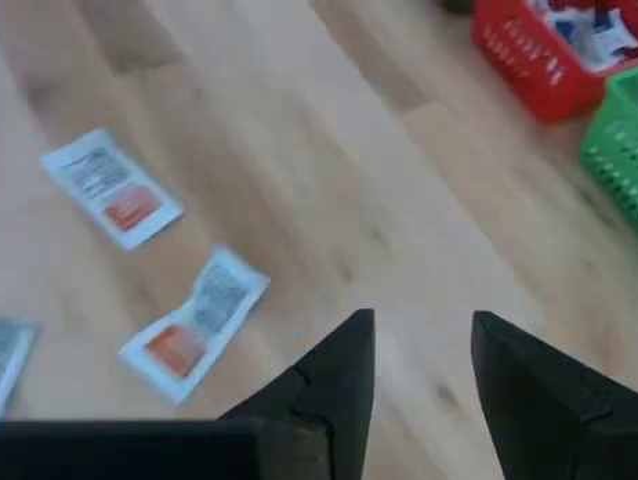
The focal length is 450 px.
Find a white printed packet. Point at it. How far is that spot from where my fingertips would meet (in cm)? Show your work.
Where the fingertips would meet: at (425, 326), depth ≈ 10.9 cm
White printed packet: at (122, 198), depth ≈ 21.0 cm
Ahead = object depth - fingertip depth = 21.0 - 10.9 = 10.1 cm
Right of the fingertips ≈ -13.3 cm
Down from the fingertips ≈ -4.3 cm
Total distance = √(ahead² + right² + down²) = √(10.1² + (-13.3)² + (-4.3)²) = 17.2 cm
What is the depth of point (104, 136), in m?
0.222
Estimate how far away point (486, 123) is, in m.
0.290
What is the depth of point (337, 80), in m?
0.276
